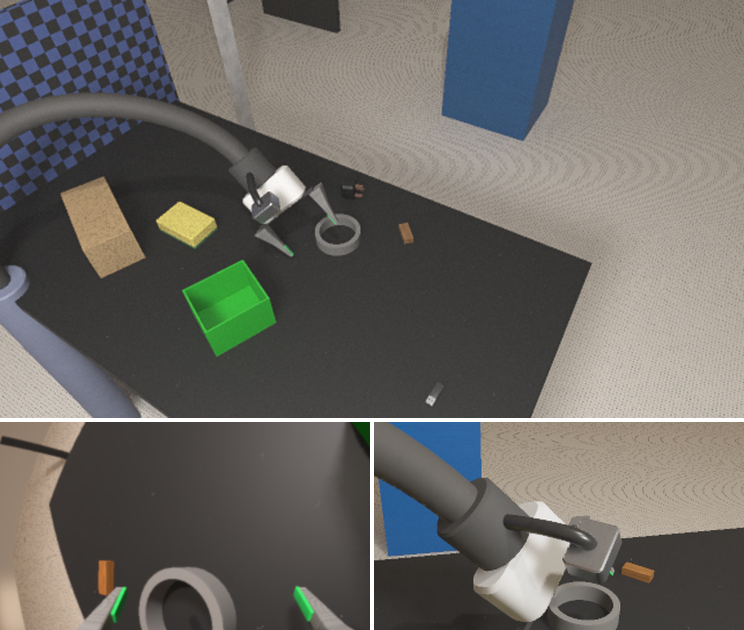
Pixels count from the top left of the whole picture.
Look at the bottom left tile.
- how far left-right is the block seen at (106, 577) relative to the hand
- 12.8 centimetres left
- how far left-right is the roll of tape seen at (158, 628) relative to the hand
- 4.9 centimetres left
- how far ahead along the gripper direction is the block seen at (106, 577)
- 11.5 centimetres
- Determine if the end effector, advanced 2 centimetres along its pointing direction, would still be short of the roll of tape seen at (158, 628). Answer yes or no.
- yes
